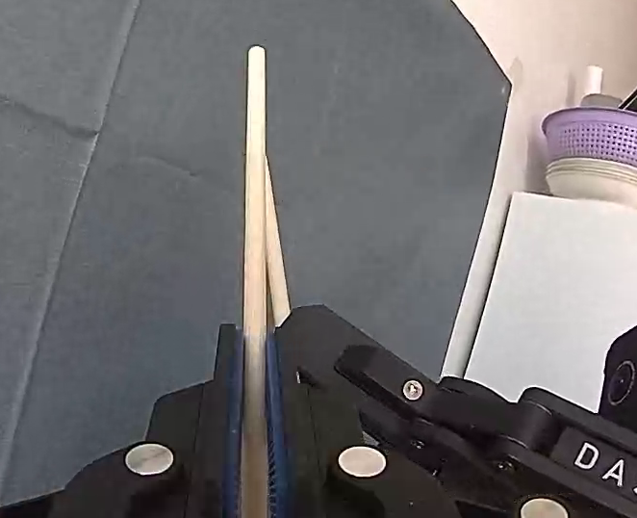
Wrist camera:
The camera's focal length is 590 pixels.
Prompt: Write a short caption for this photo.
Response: Robot gripper holding a wooden stick

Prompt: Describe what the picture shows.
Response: A black gripper holds a pale wooden stick over a dark grey surface, with another stick behind it and a purple basket off to the right.

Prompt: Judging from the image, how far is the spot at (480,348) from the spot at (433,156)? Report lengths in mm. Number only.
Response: 331

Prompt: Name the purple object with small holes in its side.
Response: A plastic basket

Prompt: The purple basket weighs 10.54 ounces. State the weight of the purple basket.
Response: The purple basket weighs 10.54 ounces.

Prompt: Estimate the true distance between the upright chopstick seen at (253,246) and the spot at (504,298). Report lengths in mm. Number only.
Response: 758

